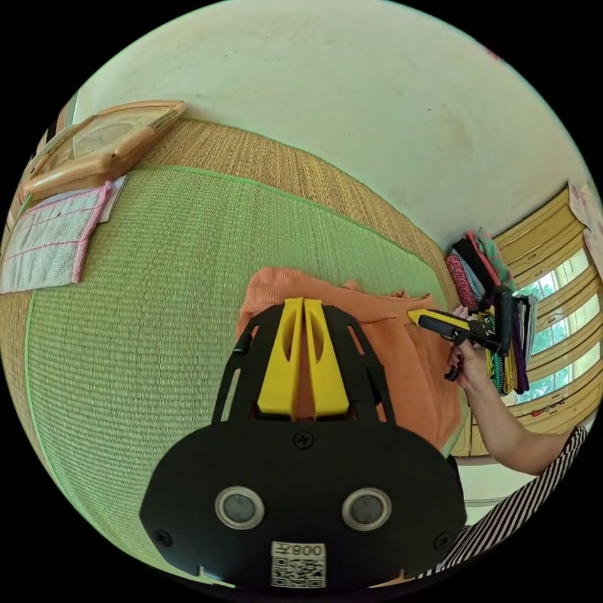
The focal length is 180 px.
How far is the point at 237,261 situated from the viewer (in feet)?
0.775

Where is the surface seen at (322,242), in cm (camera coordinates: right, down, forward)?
(3.6, -13.2, 34.1)

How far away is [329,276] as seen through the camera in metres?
0.321

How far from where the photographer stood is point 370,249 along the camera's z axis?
44.2 centimetres

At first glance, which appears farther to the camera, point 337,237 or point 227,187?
point 337,237

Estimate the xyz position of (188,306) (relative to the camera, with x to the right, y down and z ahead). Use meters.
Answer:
(-0.139, -0.001, 0.185)

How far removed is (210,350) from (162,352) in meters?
0.057

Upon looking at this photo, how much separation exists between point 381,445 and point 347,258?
14.42 inches

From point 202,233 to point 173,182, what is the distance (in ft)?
0.462

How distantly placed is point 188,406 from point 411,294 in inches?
23.71

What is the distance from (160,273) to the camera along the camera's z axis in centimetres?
17.5

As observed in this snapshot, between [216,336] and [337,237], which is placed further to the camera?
[337,237]

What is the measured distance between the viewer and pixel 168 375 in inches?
5.89

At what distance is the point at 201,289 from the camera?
199 mm

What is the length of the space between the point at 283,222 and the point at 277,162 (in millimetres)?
237

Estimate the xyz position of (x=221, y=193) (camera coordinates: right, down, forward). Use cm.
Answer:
(-14.8, -20.2, 25.4)

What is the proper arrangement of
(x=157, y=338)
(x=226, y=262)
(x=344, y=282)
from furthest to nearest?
(x=344, y=282) → (x=226, y=262) → (x=157, y=338)

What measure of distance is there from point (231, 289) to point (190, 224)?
0.123 m

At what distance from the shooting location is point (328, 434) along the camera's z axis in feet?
0.160

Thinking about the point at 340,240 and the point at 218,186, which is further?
the point at 340,240

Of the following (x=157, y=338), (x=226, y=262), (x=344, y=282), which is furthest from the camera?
(x=344, y=282)

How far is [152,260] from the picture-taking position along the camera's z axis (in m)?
0.172

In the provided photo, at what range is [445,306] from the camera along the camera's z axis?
26.77 inches
